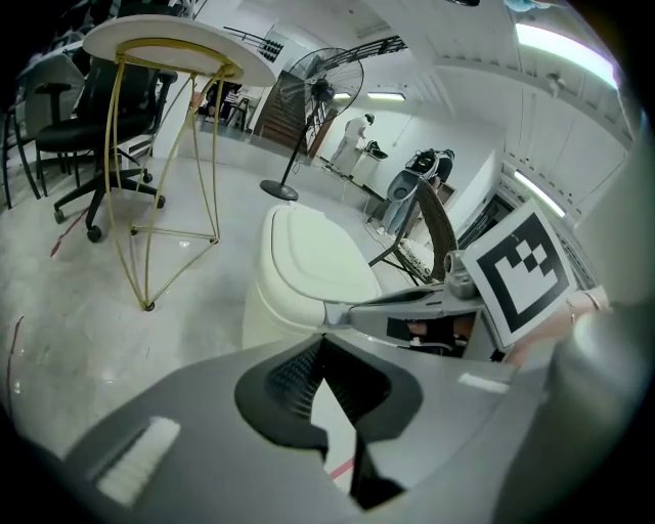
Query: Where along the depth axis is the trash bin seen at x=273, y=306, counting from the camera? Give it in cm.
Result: ~16 cm.
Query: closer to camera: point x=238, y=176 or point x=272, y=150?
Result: Point x=238, y=176.
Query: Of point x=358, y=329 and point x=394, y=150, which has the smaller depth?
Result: Point x=358, y=329.
